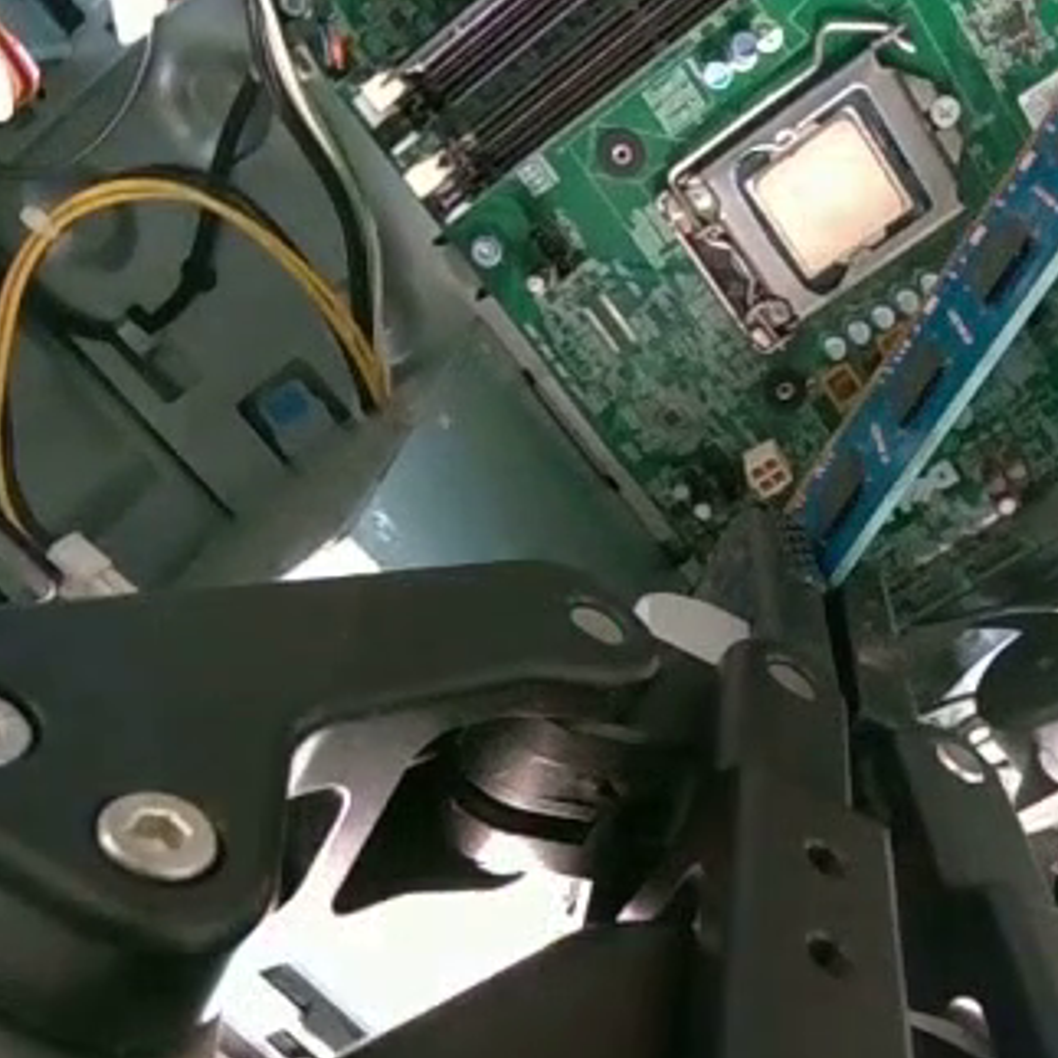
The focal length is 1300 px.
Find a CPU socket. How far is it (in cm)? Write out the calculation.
Location: (836, 181)
Endpoints: (705, 273), (924, 111)
Span in the image = sqrt((924 - 705)^2 + (273 - 111)^2) = 272 px
Real span ≈ 6.6 cm
Depth = focal length * real span / span in the image = 1300 * 6.6 / 272 = 31.5 cm
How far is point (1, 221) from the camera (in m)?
0.339
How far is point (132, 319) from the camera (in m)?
0.356
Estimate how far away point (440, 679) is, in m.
0.100
